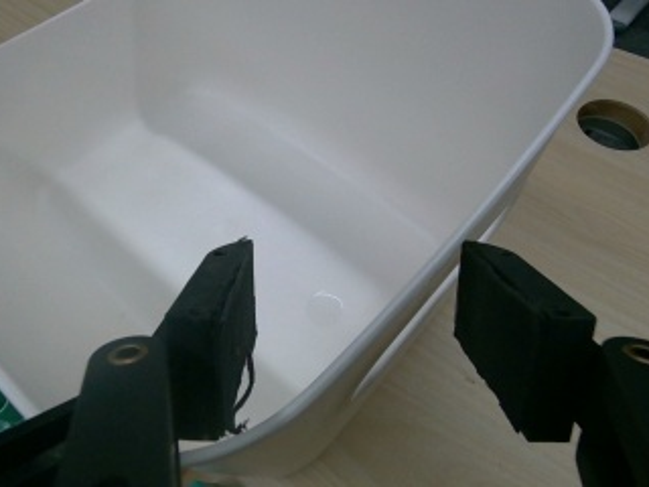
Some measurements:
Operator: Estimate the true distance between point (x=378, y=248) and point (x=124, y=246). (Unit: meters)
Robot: Roughly 0.146 meters.
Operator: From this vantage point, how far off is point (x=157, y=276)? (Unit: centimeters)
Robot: Roughly 24.4 centimeters.
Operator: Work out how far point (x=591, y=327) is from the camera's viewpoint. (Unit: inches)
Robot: Roughly 2.7 inches.
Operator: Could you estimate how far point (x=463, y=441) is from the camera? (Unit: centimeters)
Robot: Roughly 20.4 centimeters.
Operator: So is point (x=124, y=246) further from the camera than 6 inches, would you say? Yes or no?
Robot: Yes.
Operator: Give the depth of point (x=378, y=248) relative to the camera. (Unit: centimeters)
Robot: Roughly 25.0 centimeters.
